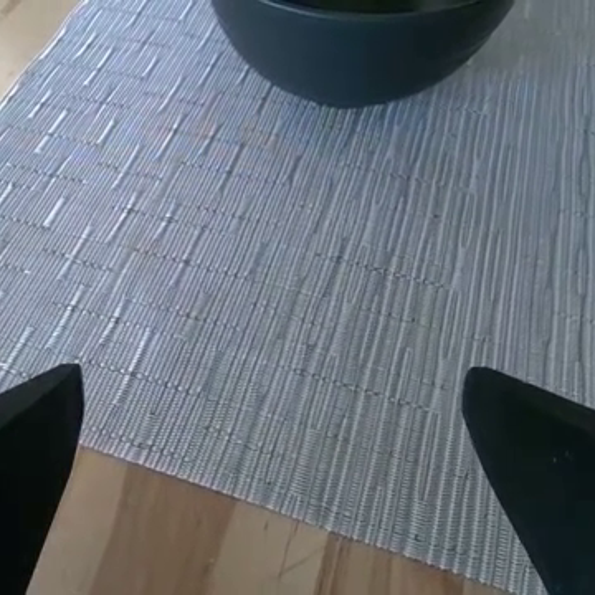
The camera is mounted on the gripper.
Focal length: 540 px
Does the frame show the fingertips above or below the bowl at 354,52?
below
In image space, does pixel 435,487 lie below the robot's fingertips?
yes
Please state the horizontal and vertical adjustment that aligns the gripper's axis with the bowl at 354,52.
right 3.7 cm and up 7.7 cm
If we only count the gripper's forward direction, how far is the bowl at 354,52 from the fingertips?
about 13.8 cm
